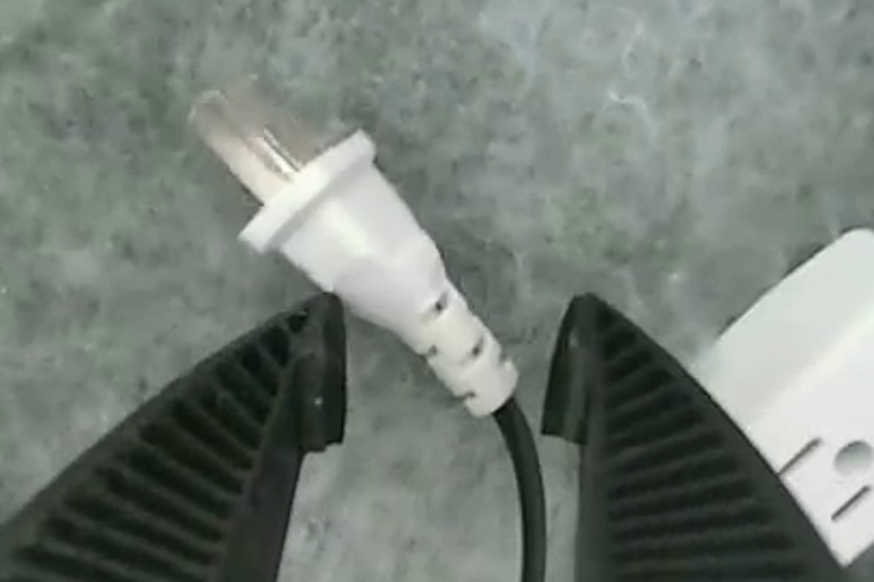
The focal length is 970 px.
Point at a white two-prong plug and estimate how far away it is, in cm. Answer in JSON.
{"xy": [333, 224], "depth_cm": 12.2}
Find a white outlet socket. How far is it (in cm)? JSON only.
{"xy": [864, 376], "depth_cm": 13.6}
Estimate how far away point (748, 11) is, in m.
0.142
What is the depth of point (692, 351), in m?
0.153
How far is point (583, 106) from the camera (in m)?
0.143
